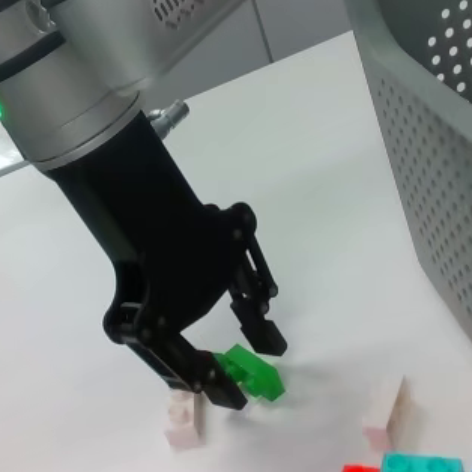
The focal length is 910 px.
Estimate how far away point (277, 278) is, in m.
0.513
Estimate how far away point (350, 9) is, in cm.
36.6
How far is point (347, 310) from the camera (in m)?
0.472
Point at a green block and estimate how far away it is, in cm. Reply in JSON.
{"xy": [254, 375], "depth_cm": 43.0}
